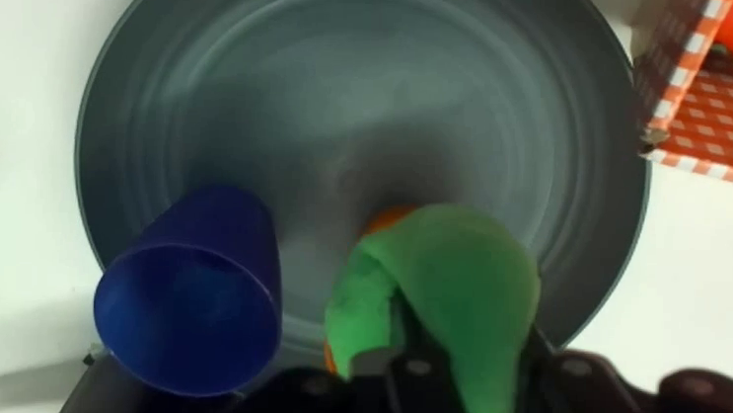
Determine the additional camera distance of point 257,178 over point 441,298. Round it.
Around 20 centimetres deeper.
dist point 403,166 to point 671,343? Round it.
They're about 19 centimetres apart.
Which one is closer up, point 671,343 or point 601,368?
Point 601,368, by the look of it.
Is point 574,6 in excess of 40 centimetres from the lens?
no
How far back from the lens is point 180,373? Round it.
Roughly 31 centimetres.
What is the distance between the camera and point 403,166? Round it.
I'd estimate 35 centimetres.
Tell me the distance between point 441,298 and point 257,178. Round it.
Estimated: 22 centimetres.
